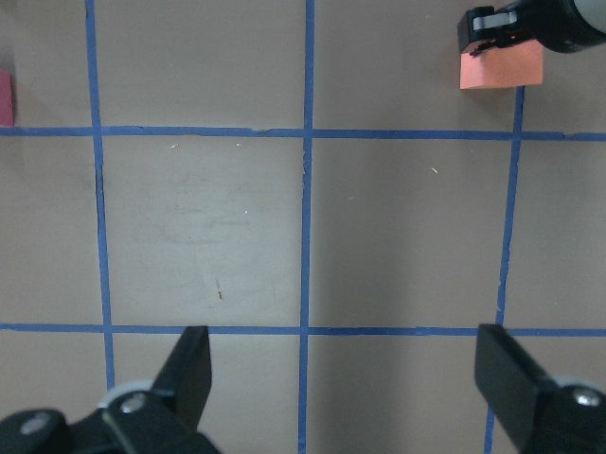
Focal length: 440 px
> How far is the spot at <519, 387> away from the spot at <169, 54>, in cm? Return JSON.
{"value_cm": 49}
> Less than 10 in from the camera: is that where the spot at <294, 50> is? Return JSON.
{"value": false}
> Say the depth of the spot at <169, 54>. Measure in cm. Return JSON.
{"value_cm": 49}
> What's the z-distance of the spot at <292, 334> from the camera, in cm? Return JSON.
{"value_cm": 54}
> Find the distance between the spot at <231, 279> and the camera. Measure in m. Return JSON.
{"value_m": 0.53}
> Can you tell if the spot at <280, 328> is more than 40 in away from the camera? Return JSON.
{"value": false}
